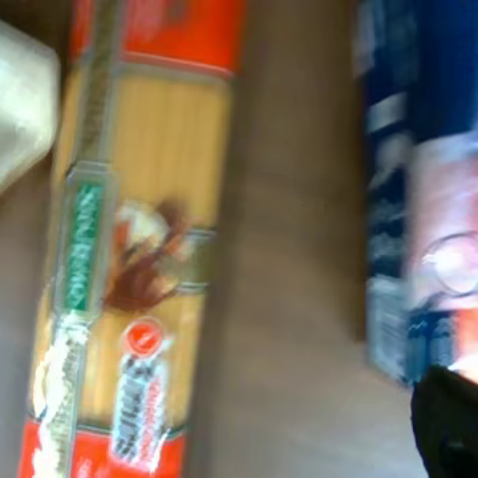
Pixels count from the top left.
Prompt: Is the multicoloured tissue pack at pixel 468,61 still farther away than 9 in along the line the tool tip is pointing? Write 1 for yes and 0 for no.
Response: 0

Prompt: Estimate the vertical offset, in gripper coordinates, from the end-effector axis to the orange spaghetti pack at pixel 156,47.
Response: The gripper should go 2.5 in up.

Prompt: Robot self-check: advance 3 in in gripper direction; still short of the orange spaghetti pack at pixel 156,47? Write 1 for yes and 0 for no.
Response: 1

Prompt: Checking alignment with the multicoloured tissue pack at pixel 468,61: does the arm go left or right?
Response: Easy: right.

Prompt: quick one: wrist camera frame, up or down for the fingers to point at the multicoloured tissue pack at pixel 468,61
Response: The gripper should go up.

